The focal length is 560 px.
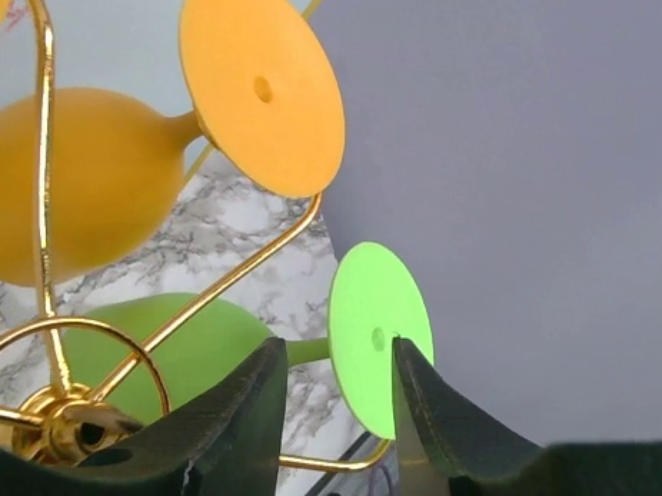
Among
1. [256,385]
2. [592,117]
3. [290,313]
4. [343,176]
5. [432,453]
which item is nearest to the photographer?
[432,453]

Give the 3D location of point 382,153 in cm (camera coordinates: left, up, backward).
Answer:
(-6.9, 12.4, -74.4)

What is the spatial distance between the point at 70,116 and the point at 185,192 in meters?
0.384

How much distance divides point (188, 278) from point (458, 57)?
0.395 meters

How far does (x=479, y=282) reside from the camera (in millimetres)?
720

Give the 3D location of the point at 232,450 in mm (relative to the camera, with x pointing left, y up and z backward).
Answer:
(16, -32, -89)

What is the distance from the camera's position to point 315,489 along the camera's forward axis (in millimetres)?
659

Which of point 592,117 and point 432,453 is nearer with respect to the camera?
point 432,453

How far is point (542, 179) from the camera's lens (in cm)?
64.0

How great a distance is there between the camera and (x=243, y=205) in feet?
2.156

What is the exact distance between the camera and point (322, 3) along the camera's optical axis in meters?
0.732

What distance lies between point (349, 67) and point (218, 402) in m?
0.690

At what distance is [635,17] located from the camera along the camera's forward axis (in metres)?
0.546

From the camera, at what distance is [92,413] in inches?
5.03

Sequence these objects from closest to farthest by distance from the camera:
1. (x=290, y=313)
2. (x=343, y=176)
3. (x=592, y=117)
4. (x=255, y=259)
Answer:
(x=255, y=259), (x=592, y=117), (x=290, y=313), (x=343, y=176)

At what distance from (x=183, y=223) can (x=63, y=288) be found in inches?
5.65

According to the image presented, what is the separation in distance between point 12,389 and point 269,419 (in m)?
0.384

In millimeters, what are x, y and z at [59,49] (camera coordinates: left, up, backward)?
(189, 138, -407)

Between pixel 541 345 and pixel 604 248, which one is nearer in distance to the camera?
pixel 604 248

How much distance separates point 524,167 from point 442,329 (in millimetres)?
251

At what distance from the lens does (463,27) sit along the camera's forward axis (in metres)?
0.644

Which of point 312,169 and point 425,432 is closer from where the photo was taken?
point 425,432

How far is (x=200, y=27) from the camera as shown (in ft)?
0.546
